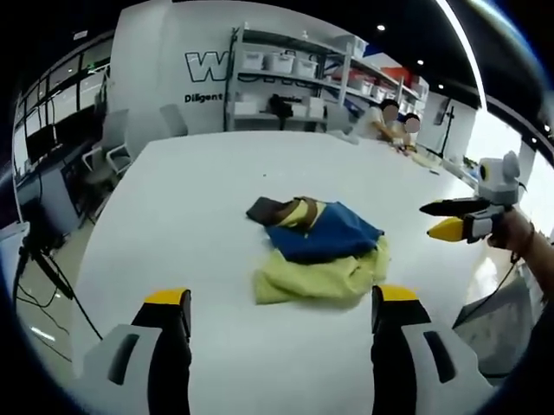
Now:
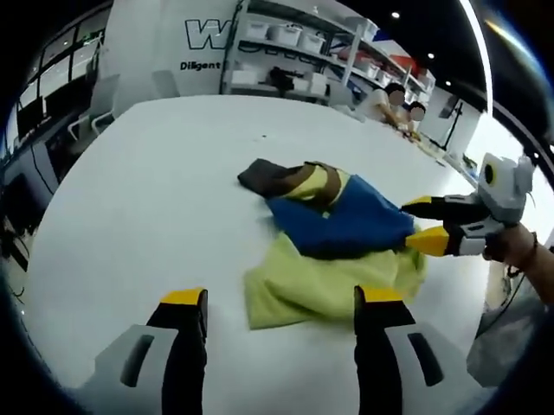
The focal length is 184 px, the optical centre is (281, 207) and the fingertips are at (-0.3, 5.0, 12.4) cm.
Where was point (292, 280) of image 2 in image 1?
[282, 275]
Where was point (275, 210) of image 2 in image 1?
[271, 235]
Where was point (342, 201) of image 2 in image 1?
[317, 225]
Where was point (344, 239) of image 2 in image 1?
[316, 250]
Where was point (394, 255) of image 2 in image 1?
[354, 260]
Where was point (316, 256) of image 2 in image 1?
[298, 262]
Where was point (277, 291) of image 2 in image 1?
[273, 282]
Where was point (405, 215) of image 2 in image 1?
[367, 230]
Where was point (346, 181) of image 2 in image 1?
[322, 210]
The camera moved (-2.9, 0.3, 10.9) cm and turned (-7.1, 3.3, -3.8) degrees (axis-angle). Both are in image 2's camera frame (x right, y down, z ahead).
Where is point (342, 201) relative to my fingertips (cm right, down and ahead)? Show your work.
Same point in image 1: (317, 225)
Lens distortion: small
With the camera's turn undone = (317, 225) rotated by (7.1, -3.3, 3.8) degrees = (305, 204)
Parallax in x = 305 − 342 = -37 px
Pixels from centre = 305 − 281 = 24 px
Depth = (focal length × move right − pixels from centre × move ahead) ÷ parallax = (184 × (-2.9) − 24 × 10.9) ÷ (-37) = (-533.6 − 261.6) ÷ (-37) = -795.2 ÷ (-37) = 21.5 cm
Right of the camera ≈ 7.4 cm
Down from the camera ≈ -0.8 cm
Offset = (right, down, depth) − fingertips = (7.4, -0.8, 21.5) − (-0.3, 5.0, 12.4) = (7.7, -5.8, 9.1) cm
Between the fingers? no
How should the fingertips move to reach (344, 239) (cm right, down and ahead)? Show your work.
Same point in image 1: (316, 250)
Lens distortion: small
With the camera's turn undone = (316, 250) rotated by (7.1, -3.3, 3.8) degrees = (302, 228)
Parallax in x = 302 − 344 = -42 px
Pixels from centre = 302 − 281 = 21 px
Depth = (focal length × move right − pixels from centre × move ahead) ÷ parallax = (184 × (-2.9) − 21 × 10.9) ÷ (-42) = (-533.6 − 228.9) ÷ (-42) = -762.5 ÷ (-42) = 18.2 cm
Right of the camera ≈ 6.5 cm
Down from the camera ≈ 3.3 cm
Offset = (right, down, depth) − fingertips = (6.5, 3.3, 18.2) − (-0.3, 5.0, 12.4) = (6.8, -1.7, 5.8) cm
Between the fingers? no
